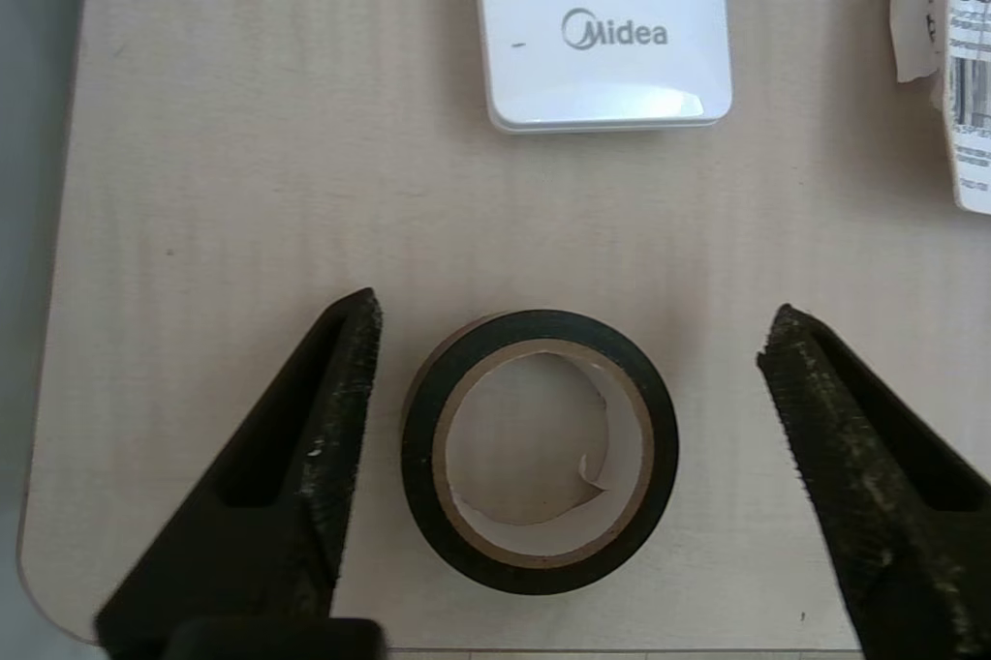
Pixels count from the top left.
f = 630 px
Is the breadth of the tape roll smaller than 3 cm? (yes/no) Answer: no
